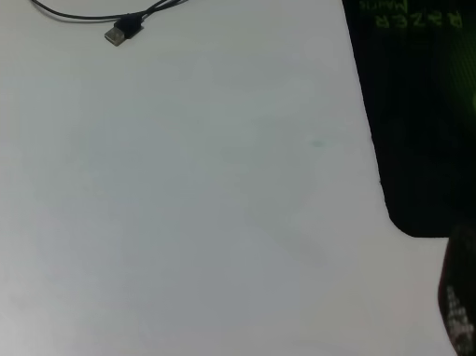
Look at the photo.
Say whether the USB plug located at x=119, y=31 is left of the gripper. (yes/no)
Yes

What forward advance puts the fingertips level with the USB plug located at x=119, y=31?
About 351 millimetres

